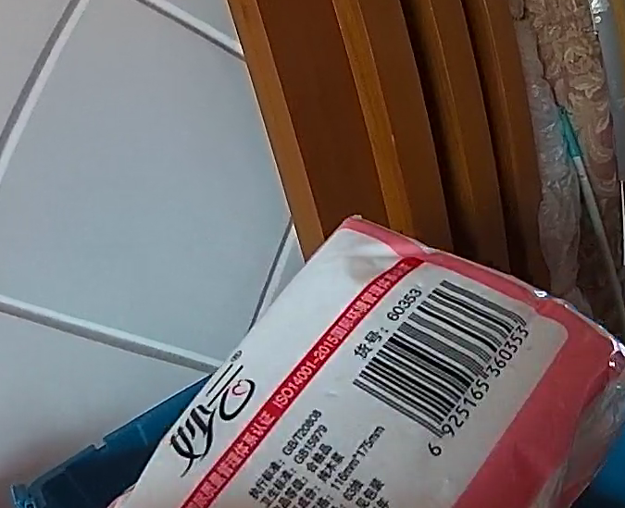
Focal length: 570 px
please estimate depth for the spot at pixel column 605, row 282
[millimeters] That's 1116 millimeters.
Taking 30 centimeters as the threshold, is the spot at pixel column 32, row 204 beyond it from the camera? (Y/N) Y
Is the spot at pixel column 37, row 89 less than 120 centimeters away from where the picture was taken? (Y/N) Y
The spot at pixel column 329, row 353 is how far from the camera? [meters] Roughly 0.108 meters from the viewpoint.
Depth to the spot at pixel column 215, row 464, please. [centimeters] It's 10.1 centimeters away.
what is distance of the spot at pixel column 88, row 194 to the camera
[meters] The depth is 0.652 meters.
